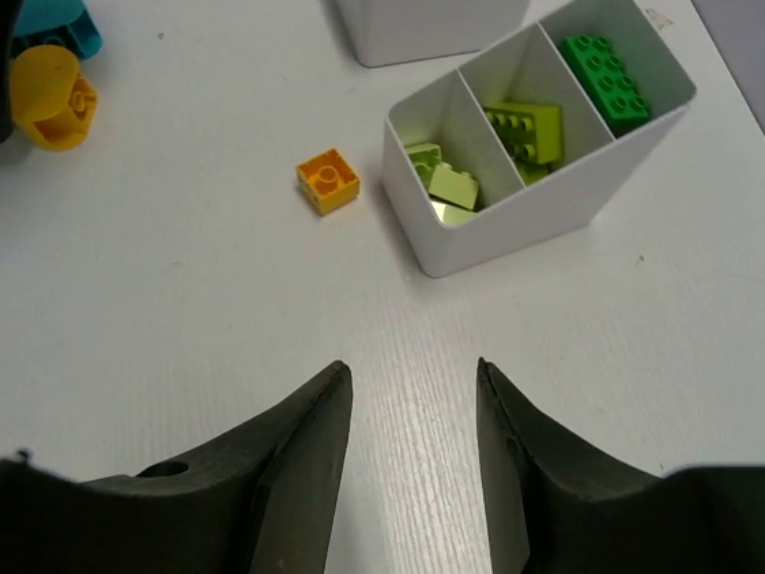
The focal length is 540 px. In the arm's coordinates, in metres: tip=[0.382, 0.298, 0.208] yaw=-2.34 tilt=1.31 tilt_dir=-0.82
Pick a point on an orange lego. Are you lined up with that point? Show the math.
Orange lego: at (328, 178)
Where the gripper would land if lowered straight down: (370, 468)
Error right in the picture ≈ -0.041 m
Error up in the picture ≈ 0.194 m
Picture right, in the arm's axes = (cos(yaw), sin(yaw)) = (cos(-2.34), sin(-2.34)) = (-0.696, -0.718)
Picture up, in the arm's axes = (-sin(yaw), cos(yaw)) = (0.718, -0.696)
Move = error right × picture right + error up × picture up = -0.041 × (-0.696, -0.718) + 0.194 × (0.718, -0.696) = (0.168, -0.106) m
Target = tip + move = (0.382, 0.298) + (0.168, -0.106) = (0.550, 0.192) m
Distance to move = √(0.168² + (-0.106)²) = 0.199 m
Lined up (within 0.02 m)? 0.199 ≥ 0.02, so no
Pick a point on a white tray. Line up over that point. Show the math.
White tray: at (522, 68)
Where the gripper would land if lowered straight down: (370, 468)
Error right in the picture ≈ 0.080 m
Error up in the picture ≈ 0.243 m
Picture right, in the arm's axes = (cos(yaw), sin(yaw)) = (cos(-2.34), sin(-2.34)) = (-0.696, -0.718)
Picture up, in the arm's axes = (-sin(yaw), cos(yaw)) = (0.718, -0.696)
Move = error right × picture right + error up × picture up = 0.080 × (-0.696, -0.718) + 0.243 × (0.718, -0.696) = (0.119, -0.227) m
Target = tip + move = (0.382, 0.298) + (0.119, -0.227) = (0.501, 0.071) m
Distance to move = √(0.119² + (-0.227)²) = 0.256 m
Lined up already (within 0.02 m)? 0.256 ≥ 0.02, so no
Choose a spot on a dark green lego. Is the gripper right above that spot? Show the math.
Dark green lego: at (591, 59)
Where the gripper would land if lowered straight down: (370, 468)
Error right in the picture ≈ 0.111 m
Error up in the picture ≈ 0.223 m
Picture right, in the arm's axes = (cos(yaw), sin(yaw)) = (cos(-2.34), sin(-2.34)) = (-0.696, -0.718)
Picture up, in the arm's axes = (-sin(yaw), cos(yaw)) = (0.718, -0.696)
Move = error right × picture right + error up × picture up = 0.111 × (-0.696, -0.718) + 0.223 × (0.718, -0.696) = (0.083, -0.235) m
Target = tip + move = (0.382, 0.298) + (0.083, -0.235) = (0.465, 0.063) m
Distance to move = √(0.083² + (-0.235)²) = 0.249 m
Lined up (within 0.02 m)? 0.249 ≥ 0.02, so no
